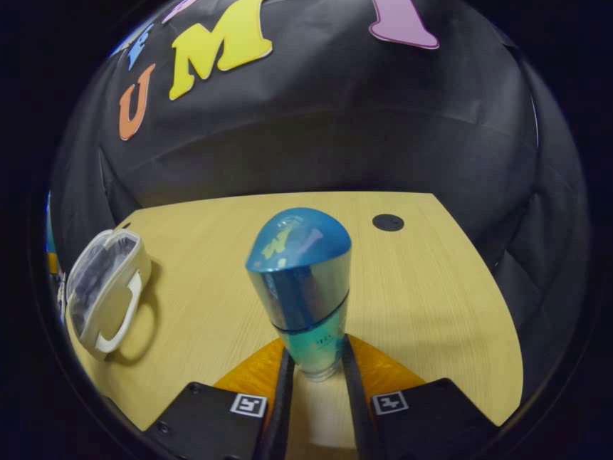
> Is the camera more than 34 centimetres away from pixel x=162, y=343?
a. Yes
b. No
b.
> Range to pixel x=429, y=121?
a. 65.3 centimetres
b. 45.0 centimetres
b.
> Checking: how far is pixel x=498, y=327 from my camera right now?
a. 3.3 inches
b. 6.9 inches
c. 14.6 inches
b.
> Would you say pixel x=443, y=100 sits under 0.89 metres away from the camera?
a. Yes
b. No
a.
